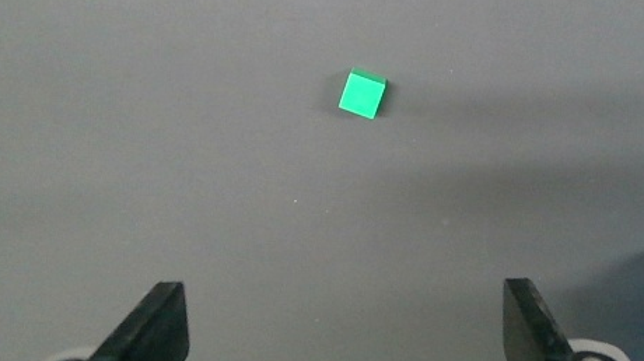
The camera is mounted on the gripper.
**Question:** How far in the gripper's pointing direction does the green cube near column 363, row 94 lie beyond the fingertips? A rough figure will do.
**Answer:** ~14 in

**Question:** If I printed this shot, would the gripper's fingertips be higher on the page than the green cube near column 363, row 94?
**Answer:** no

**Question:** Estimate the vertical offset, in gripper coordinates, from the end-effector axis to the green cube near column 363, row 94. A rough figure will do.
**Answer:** up: 2 in

